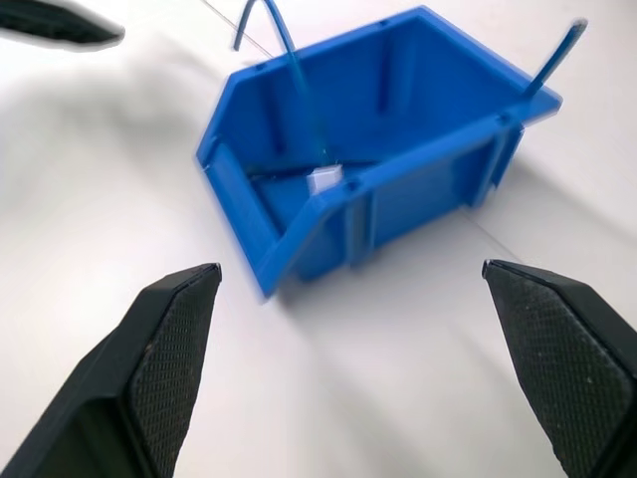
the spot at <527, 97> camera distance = 208 millimeters
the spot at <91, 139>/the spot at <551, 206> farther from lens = the spot at <91, 139>
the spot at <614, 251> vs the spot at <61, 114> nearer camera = the spot at <614, 251>
